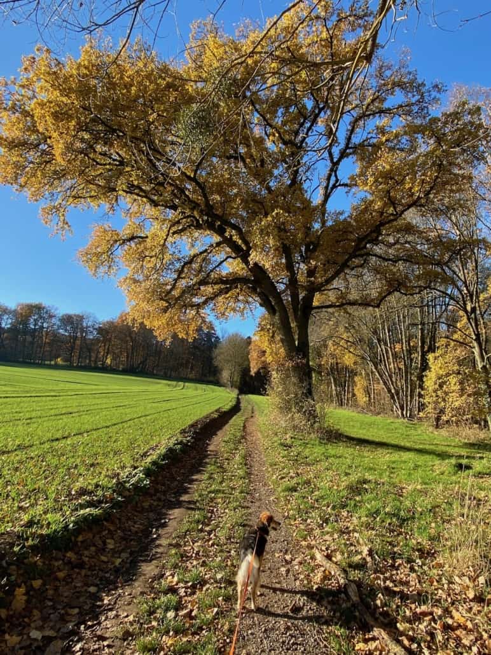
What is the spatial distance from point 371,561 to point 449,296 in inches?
446

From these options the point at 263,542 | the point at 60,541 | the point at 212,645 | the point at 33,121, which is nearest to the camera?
the point at 212,645

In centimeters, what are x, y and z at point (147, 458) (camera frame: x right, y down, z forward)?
(-262, 348, 881)

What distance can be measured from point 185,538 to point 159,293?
10.4 meters

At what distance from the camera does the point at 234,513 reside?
19.6 feet

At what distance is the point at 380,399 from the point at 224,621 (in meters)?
33.7

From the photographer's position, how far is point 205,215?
12141mm

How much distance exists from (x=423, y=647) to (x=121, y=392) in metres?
35.5

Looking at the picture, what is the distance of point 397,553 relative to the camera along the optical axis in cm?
435

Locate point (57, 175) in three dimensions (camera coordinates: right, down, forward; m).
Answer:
(-5.83, -4.73, 10.27)

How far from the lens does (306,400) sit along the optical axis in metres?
13.2

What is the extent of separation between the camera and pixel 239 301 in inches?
688

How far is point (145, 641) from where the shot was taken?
10.0ft

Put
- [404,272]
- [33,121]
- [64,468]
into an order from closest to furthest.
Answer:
[64,468] → [33,121] → [404,272]

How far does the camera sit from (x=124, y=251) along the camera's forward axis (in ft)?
48.6

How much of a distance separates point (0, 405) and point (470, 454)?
69.6 ft

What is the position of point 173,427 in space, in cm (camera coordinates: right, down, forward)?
(-317, 443, 1464)

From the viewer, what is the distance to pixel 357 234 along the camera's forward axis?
481 inches

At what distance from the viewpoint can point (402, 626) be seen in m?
3.16

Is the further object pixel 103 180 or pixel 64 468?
pixel 103 180

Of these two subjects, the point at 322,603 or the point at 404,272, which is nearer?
the point at 322,603

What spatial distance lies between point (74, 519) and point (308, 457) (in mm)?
6537

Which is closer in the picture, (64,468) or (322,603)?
(322,603)
